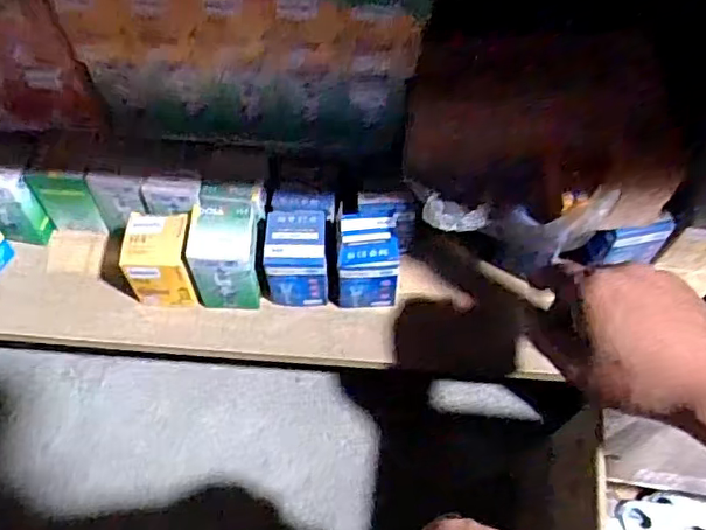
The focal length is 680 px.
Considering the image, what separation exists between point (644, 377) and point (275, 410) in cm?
36.5

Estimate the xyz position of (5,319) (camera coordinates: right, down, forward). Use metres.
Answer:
(-0.291, 0.045, 0.558)

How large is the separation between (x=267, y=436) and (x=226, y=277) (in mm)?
175

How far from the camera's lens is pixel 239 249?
0.50 metres

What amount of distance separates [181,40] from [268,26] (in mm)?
67

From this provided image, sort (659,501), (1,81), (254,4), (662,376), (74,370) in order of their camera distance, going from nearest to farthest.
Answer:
(662,376), (254,4), (1,81), (659,501), (74,370)

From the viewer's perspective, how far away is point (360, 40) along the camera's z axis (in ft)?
1.46

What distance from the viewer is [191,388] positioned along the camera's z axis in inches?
25.01

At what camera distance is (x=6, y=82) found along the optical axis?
19.99 inches

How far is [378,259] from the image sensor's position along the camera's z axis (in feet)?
1.65

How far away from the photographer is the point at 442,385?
0.64 metres

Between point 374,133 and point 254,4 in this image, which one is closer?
point 254,4

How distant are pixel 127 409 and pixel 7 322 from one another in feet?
0.44

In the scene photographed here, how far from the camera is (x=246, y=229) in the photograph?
0.51m

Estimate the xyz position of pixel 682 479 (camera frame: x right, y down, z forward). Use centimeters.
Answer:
(21.8, 14.2, 45.8)

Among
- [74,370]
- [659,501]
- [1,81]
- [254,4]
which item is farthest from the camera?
[74,370]

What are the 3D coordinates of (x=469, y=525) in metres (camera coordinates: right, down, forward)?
(0.050, 0.113, 0.295)

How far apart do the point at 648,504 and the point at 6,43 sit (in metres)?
0.61

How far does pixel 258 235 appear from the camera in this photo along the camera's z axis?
0.53 metres

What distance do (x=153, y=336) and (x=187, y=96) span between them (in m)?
0.20

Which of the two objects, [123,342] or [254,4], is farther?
[123,342]

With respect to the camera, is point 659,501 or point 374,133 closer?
point 374,133

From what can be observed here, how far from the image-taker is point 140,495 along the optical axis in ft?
1.93
